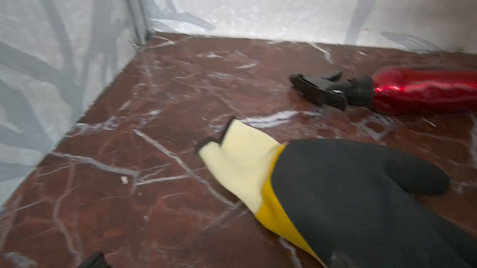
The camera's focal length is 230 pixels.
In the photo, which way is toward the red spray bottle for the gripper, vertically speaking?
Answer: up
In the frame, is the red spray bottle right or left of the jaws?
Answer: right
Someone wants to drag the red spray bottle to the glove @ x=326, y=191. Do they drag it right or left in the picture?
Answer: left
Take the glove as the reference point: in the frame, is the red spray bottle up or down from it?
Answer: up
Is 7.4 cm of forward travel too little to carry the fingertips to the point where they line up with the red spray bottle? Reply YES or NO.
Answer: YES
